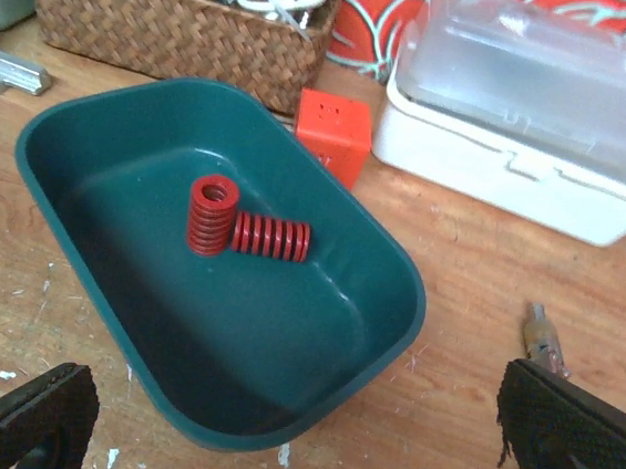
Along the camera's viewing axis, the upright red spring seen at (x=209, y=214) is 26.4 centimeters out.
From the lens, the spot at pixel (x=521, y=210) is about 41.5 centimeters away.
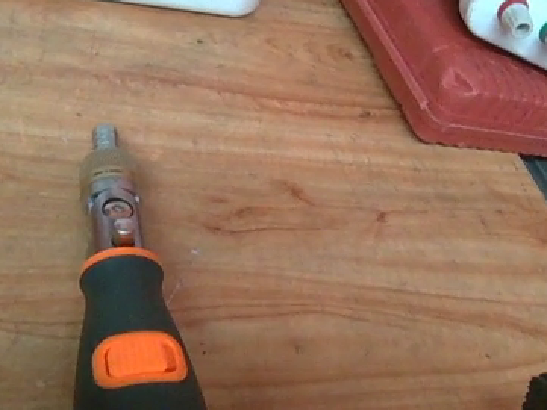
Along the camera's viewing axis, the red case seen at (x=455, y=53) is 29.4 centimeters out.
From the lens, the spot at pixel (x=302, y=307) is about 21.8 centimeters away.
